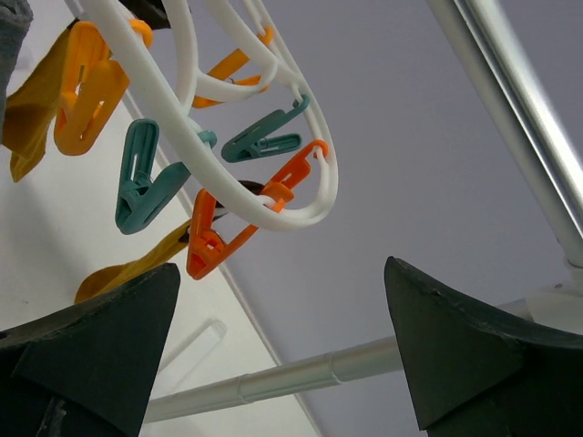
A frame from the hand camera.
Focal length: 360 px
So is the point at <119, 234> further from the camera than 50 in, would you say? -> no
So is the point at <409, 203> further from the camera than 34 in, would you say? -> no
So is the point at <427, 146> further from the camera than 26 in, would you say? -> no
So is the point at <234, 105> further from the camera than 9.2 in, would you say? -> yes
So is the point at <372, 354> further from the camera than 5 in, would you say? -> yes
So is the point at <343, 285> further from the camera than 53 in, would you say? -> no
